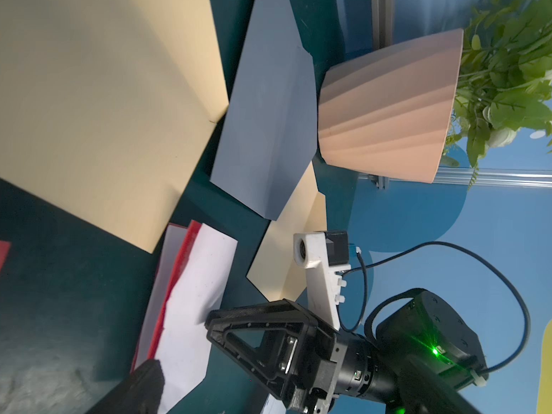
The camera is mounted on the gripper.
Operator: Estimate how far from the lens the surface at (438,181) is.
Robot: ~70.1 centimetres
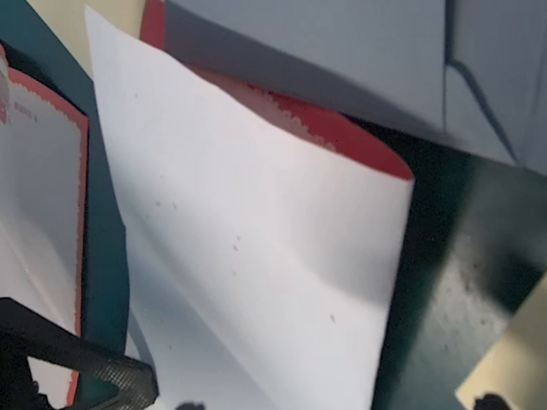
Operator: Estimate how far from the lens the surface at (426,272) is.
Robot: ~11.5 centimetres
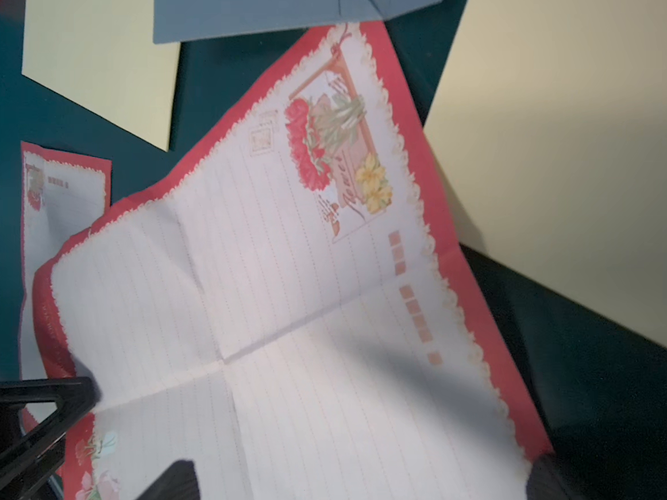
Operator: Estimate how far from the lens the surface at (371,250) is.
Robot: ~12.2 centimetres
